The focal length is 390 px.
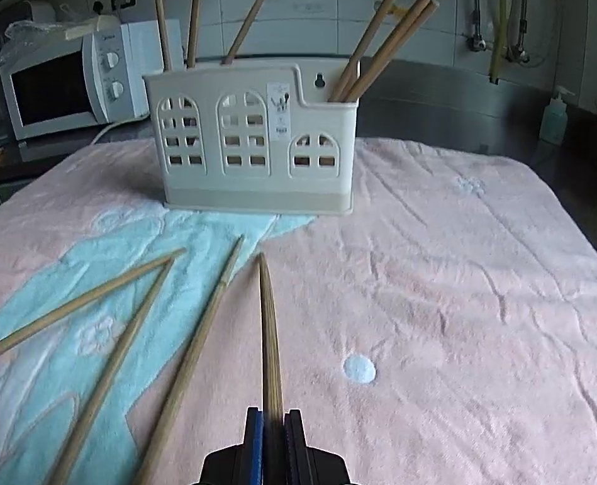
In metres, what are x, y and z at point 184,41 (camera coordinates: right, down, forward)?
(-0.326, -0.634, 1.038)

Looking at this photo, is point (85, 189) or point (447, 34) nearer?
point (85, 189)

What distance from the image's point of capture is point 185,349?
0.745ft

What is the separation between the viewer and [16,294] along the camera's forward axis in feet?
0.896

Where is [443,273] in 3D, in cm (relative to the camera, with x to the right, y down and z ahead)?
(11.4, 2.1, 29.1)

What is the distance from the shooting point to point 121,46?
0.728 metres

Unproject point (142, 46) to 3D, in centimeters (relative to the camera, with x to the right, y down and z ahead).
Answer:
(-35.1, -49.0, 79.2)

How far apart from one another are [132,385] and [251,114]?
240 millimetres

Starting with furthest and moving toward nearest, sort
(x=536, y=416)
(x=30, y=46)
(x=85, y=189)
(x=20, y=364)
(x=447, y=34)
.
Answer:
(x=447, y=34) > (x=30, y=46) > (x=85, y=189) > (x=20, y=364) > (x=536, y=416)

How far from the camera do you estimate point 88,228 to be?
0.367 meters

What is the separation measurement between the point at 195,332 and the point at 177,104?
0.701 ft

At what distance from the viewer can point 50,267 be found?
30.5 centimetres

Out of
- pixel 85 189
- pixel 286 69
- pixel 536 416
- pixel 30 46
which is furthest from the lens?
pixel 30 46

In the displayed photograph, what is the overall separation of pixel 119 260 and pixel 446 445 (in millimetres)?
288

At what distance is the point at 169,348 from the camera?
0.227 metres

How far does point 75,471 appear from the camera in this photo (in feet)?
0.490

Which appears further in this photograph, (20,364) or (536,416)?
(20,364)

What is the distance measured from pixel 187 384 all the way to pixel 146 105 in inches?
32.82

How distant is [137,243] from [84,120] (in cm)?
70.9

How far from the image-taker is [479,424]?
178 millimetres

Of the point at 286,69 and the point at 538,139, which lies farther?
the point at 538,139

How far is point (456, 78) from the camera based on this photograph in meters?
0.988

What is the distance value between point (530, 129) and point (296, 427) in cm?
116.3
